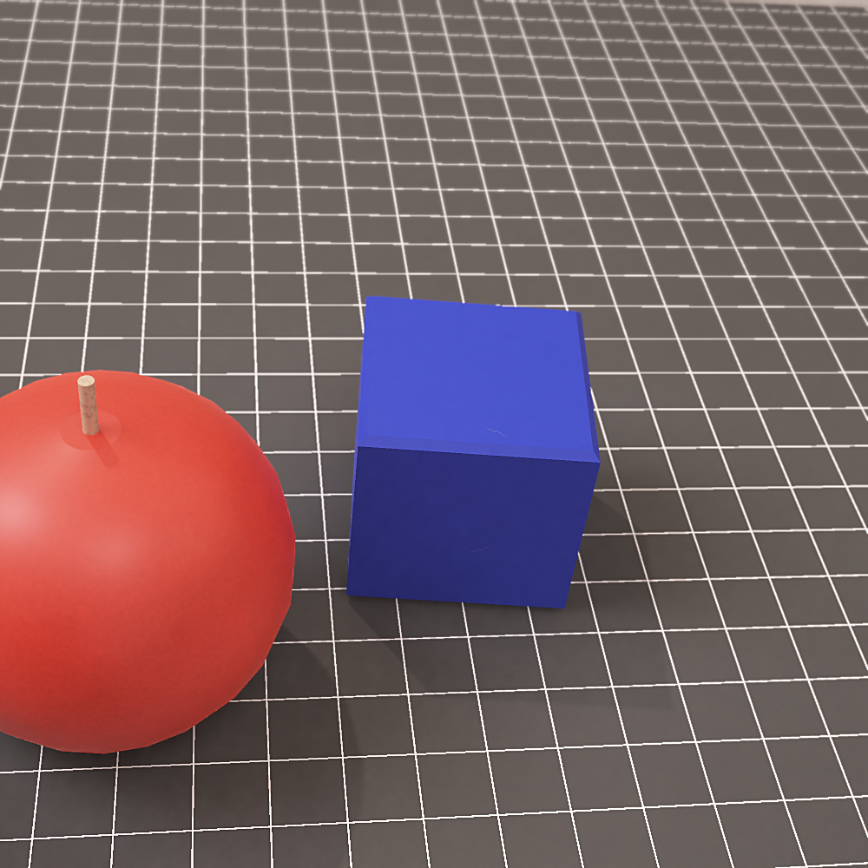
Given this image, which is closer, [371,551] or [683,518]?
[371,551]

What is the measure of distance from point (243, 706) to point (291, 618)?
2.2 centimetres

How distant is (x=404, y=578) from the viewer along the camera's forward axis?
26.9cm

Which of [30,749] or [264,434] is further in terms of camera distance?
[264,434]

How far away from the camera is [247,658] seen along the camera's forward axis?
22.4 centimetres

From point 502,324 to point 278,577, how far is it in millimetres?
75

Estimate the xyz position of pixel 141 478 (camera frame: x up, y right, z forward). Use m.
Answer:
(-0.007, -0.045, 0.211)

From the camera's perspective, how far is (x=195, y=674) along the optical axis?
21.5cm

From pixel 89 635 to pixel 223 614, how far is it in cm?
2.1

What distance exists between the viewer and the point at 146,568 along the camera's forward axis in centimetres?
20.7

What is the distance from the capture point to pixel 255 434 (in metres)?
0.305

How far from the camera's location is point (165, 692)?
0.214 m

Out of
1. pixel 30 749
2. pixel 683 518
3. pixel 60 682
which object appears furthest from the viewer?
pixel 683 518

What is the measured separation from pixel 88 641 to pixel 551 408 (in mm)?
95

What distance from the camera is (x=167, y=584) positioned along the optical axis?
0.682 feet

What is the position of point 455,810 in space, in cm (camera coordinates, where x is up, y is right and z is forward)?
(-6.6, 0.4, 24.1)

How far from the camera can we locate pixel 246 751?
0.805 feet

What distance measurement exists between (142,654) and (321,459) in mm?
99

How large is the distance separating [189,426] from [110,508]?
0.071 feet

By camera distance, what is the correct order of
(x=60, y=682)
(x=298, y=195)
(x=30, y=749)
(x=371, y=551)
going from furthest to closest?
(x=298, y=195) > (x=371, y=551) > (x=30, y=749) > (x=60, y=682)

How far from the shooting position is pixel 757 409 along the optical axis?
1.077 feet

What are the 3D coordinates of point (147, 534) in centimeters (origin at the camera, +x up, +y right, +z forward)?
(-1.5, -4.3, 20.8)
